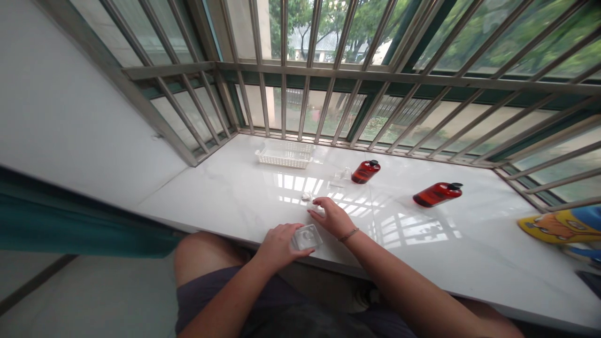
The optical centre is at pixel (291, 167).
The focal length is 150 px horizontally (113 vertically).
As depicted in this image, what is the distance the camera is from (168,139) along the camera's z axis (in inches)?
21.22

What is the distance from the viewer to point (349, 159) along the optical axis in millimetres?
935

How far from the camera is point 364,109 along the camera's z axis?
2.257ft

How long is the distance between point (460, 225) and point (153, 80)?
1.682 meters

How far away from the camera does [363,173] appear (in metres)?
0.593

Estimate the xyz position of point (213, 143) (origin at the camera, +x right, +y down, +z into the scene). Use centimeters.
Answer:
(-42.7, -17.4, 79.5)

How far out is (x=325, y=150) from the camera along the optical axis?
89.0 cm

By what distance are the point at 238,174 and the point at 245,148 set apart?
0.253 metres

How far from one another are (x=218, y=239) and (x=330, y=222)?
420mm

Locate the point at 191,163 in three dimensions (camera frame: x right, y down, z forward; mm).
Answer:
(-447, -23, 647)

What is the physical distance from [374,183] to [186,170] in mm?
1045

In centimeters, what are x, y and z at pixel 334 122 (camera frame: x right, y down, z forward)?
(143.4, -192.6, 474.4)

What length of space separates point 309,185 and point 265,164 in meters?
0.700

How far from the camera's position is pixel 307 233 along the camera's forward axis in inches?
15.44

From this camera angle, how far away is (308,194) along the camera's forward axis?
1.754 feet

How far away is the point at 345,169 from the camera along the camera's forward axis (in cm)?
54.6

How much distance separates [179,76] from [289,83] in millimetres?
415

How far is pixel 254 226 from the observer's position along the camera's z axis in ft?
1.526
